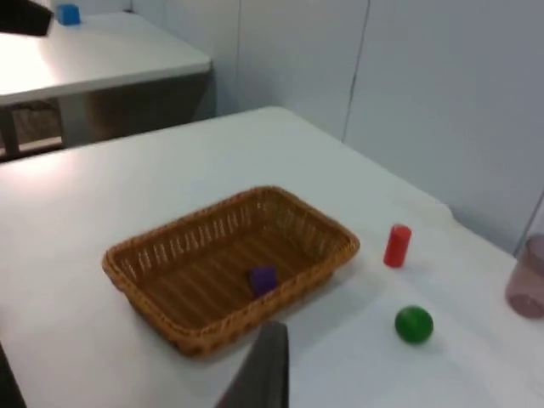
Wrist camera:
how big is the upright red cylinder lengthwise
A) 0.031 metres B) 0.007 metres C) 0.015 metres D) 0.065 metres
D

What's the depth to the upright translucent purple-brown plastic cup?
A) 0.411 metres B) 0.660 metres
B

What distance separates the small blue block from the camera?
A) 5.104 metres B) 1.591 metres C) 0.888 metres D) 2.850 metres
B

Looking at this photo, what's the depth of the upright red cylinder?
A) 0.478 metres B) 0.728 metres
B

the upright red cylinder, width
A) 0.029 metres B) 0.017 metres C) 0.011 metres
A

